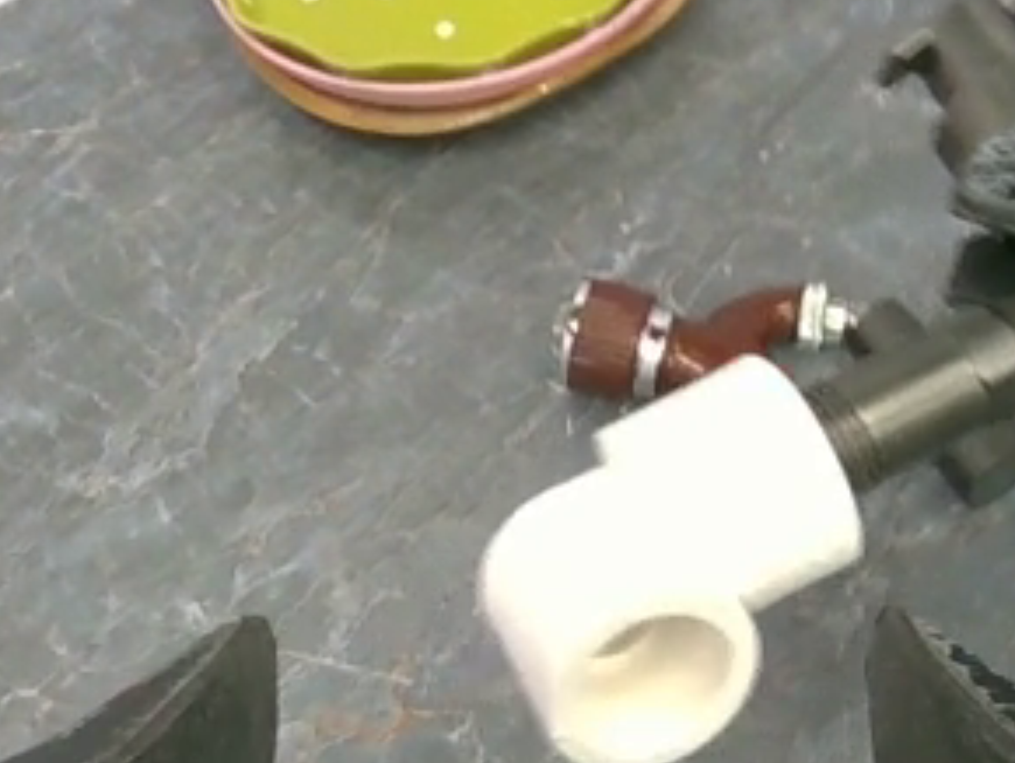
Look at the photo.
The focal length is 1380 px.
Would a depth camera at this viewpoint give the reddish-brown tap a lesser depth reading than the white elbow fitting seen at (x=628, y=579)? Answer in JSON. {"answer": "no"}
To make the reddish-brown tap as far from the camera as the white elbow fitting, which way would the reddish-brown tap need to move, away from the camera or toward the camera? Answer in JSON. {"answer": "toward the camera"}
